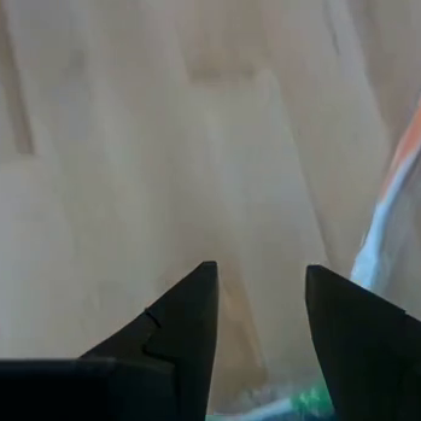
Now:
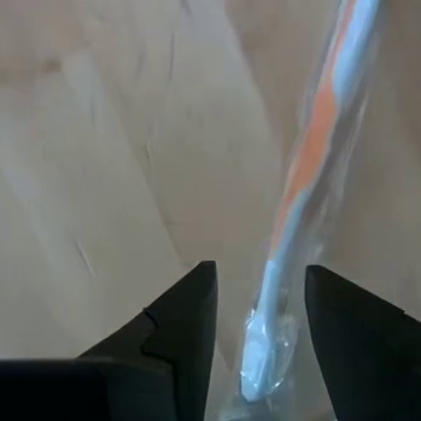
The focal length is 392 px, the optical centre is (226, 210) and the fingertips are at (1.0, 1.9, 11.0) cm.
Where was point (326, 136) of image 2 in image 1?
out of view
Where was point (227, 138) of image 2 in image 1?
[353, 130]
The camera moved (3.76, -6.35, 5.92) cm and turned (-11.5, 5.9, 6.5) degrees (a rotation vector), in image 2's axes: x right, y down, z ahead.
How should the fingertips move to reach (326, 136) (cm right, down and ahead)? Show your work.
In image 1: out of view, so can't triangulate
Depth by eye ≈ 13.3 cm
Right of the camera = (x - centre x) × depth / focal length = (326 - 226) × 13.3 / 392 = 3.4 cm
Down from the camera = (y - centre y) × depth / focal length = (136 - 210) × 13.3 / 392 = -2.5 cm
From the fingertips = (right, down, depth) - fingertips = (3.4, -2.5, 13.3) - (1.0, 1.9, 11.0) = (2.4, -4.4, 2.3) cm
Between the fingers? no
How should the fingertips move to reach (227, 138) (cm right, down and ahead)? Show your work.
In image 1: (353, 130)
Lens distortion: small
Without the rotation = (353, 130) rotated by (11.5, -5.9, -6.5) degrees = (302, 34)
Disparity in y = 34 - 138 = -104 px
Pixels from centre = 34 - 210 = -176 px
Depth = (focal length × move down - pixels from centre × move ahead) / disparity = (392 × (-6.35) - (-176) × 5.92) / (-104) = (-2489.2 - (-1041.92)) / (-104) = -1447.28 / (-104) = 13.9 cm
Right of the camera = (x - centre x) × depth / focal length = (227 - 226) × 13.9 / 392 = 0.0 cm
Down from the camera = (y - centre y) × depth / focal length = (138 - 210) × 13.9 / 392 = -2.6 cm
From the fingertips = (right, down, depth) - fingertips = (0.0, -2.6, 13.9) - (1.0, 1.9, 11.0) = (-1.0, -4.5, 2.9) cm
Between the fingers? no
